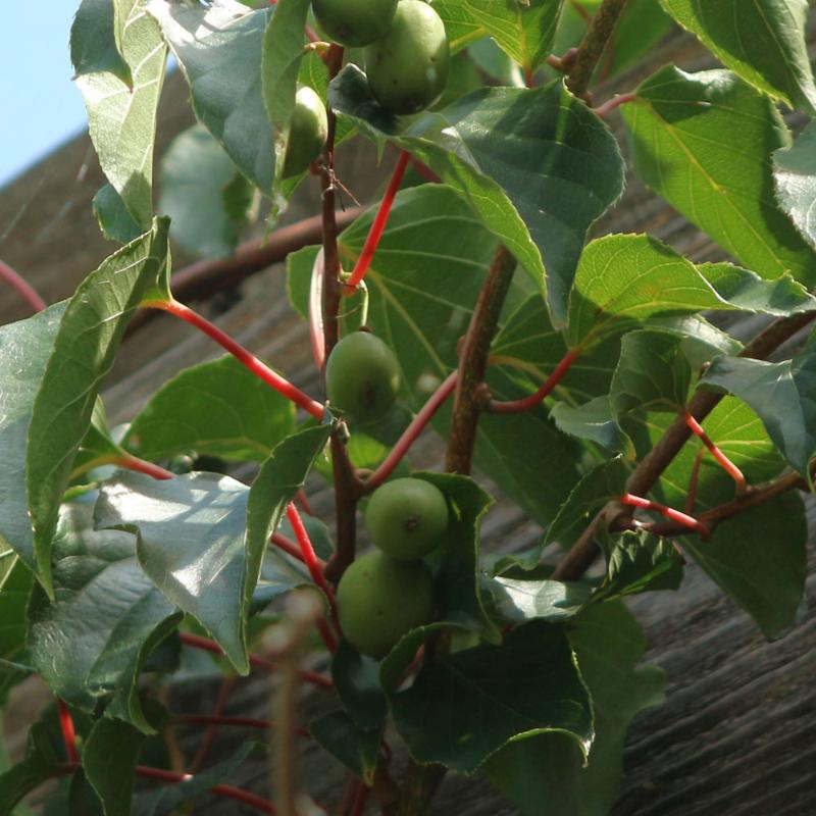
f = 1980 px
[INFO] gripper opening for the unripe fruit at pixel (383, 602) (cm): 2.1
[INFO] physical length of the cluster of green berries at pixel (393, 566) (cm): 4.3
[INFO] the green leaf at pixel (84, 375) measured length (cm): 8.0
